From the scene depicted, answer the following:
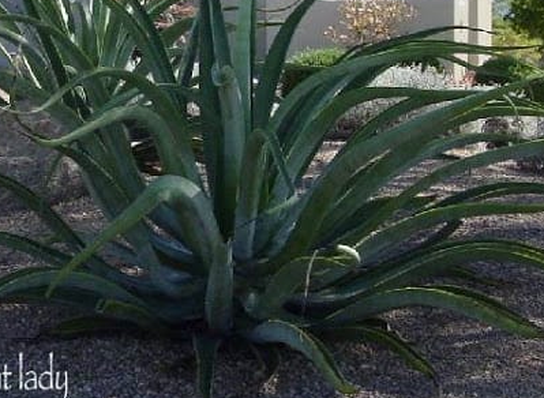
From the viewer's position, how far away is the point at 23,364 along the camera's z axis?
15.0 feet

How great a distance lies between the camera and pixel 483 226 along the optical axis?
633cm

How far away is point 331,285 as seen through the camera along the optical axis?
15.9 ft

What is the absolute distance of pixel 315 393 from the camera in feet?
14.6

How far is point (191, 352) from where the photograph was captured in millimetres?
4729

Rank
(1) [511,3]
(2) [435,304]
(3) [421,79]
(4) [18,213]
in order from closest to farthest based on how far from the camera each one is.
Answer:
(2) [435,304] → (4) [18,213] → (3) [421,79] → (1) [511,3]

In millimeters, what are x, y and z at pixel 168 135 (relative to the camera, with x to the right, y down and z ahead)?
(-338, -207, 4264)

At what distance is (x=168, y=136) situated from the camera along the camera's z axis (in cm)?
427

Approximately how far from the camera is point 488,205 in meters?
4.54

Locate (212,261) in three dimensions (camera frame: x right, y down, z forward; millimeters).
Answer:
(-203, 210, 4437)

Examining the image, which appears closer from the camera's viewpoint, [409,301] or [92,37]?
[409,301]

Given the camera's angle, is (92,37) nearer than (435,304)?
No

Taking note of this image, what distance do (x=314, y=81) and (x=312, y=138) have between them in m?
0.33

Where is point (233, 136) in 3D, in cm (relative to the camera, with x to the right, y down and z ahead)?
(-13, -21, 452)

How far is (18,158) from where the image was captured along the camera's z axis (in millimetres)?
7303

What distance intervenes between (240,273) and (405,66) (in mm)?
9393

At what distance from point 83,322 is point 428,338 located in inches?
51.1

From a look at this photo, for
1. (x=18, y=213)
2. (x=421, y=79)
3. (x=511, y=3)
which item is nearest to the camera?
(x=18, y=213)

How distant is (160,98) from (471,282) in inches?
75.8

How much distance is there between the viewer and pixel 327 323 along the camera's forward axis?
183 inches

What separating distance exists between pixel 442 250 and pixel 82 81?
1.58 m

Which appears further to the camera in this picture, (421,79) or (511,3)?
(511,3)

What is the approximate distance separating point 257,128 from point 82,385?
3.49ft
